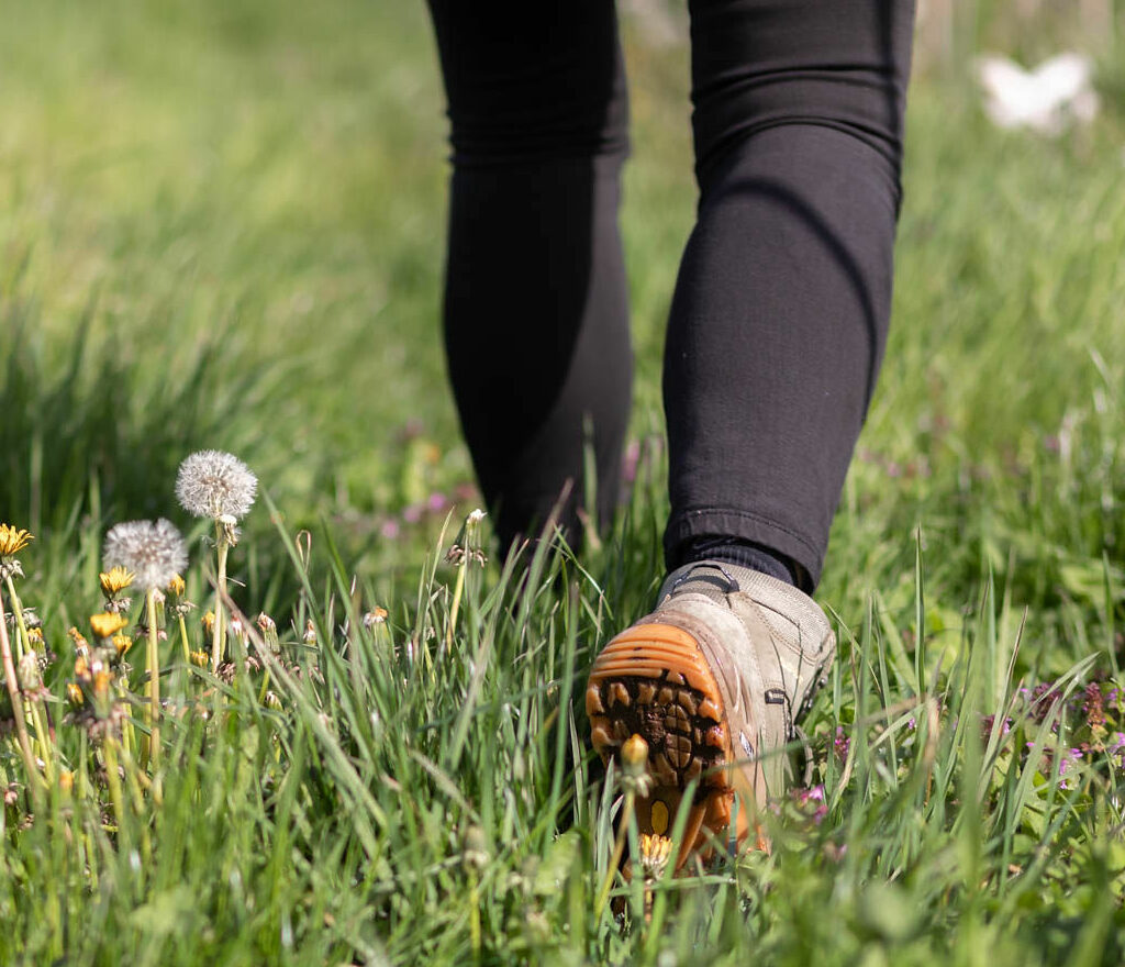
**Question:** How far from the camera would you say the dandelion stem at (153, 682) is?
[A] 2361 mm [B] 1117 mm
**Answer:** B

**Question:** How far from the camera would you say the spot at (744, 562) is?
[A] 1238 mm [B] 814 mm
**Answer:** A

**Question:** How far from the camera would you say the lugged rubber outsole is?
[A] 261 mm [B] 126 mm [C] 1116 mm [D] 540 mm
**Answer:** C

**Question:** How far from the camera would you say the spot at (557, 132) is?
[A] 1023 mm [B] 2393 mm [C] 1565 mm
**Answer:** C

**Question:** How far from the camera would you say the hiking boot is?
[A] 509 mm [B] 5139 mm [C] 2378 mm [D] 1101 mm
**Answer:** D

**Question:** How far from the camera would you say the spot at (456, 808) is?
[A] 2181 mm [B] 557 mm [C] 1102 mm
**Answer:** C

**Question:** Given 2000 mm, is the spot at (812, 148) nearer the camera than that?
[A] Yes [B] No
**Answer:** A

